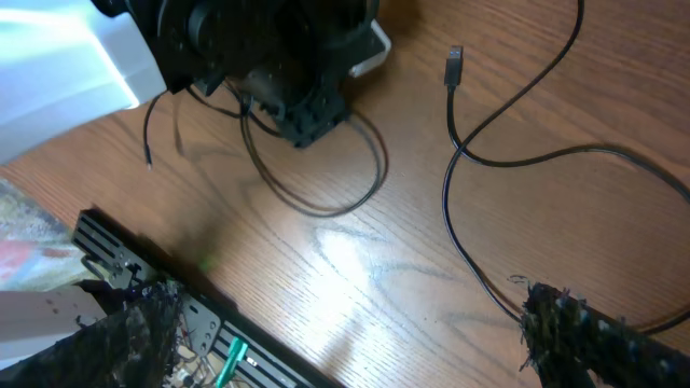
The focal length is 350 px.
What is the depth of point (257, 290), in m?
0.475
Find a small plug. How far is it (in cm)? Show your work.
Pixel: (454, 63)
Endpoints: (451, 88), (456, 47)
Apparent size = sqrt((456 - 451)^2 + (88 - 47)^2) = 41 px
Actual size: about 4.3 cm
Depth = focal length * actual size / apparent size = 350 * 4.3 / 41 = 36.7 cm
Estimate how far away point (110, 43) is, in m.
0.136
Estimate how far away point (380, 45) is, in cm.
32.7
